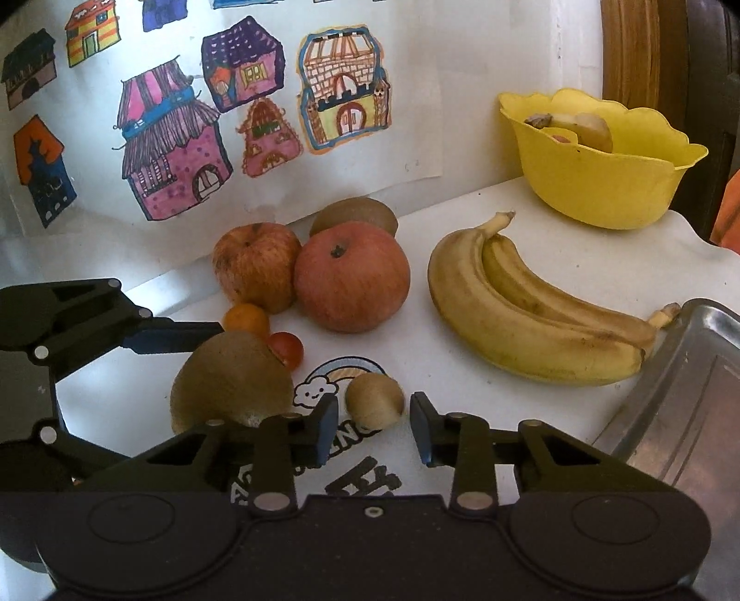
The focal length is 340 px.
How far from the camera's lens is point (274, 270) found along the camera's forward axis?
20.8 cm

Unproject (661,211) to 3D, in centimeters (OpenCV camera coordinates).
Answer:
(27.2, -10.1, 23.0)

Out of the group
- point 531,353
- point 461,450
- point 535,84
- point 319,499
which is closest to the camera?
point 319,499

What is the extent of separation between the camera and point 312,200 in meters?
0.27

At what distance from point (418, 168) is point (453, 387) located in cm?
22.6

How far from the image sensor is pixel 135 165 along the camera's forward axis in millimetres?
181

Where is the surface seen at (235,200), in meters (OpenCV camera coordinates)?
(-0.104, -0.089, 0.234)

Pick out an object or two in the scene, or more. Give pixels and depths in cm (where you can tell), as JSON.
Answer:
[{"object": "small orange fruit", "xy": [247, 318], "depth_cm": 20.5}, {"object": "metal tray", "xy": [685, 397]}, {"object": "red cherry tomato", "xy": [286, 349]}, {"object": "yellow bowl", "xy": [602, 186], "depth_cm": 22.2}, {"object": "tablecloth", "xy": [443, 406]}, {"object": "small round brown fruit", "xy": [374, 399], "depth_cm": 14.2}]

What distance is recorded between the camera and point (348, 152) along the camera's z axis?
0.868 ft

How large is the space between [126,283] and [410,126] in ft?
0.90

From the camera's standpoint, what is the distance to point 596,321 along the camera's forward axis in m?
0.16

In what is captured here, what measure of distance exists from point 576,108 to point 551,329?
33.4cm

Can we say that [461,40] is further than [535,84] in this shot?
No

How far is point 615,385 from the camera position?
0.16 metres

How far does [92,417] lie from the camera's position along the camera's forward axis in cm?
18.2

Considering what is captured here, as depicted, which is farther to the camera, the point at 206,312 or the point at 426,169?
the point at 426,169

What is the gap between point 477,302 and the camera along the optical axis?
0.18m
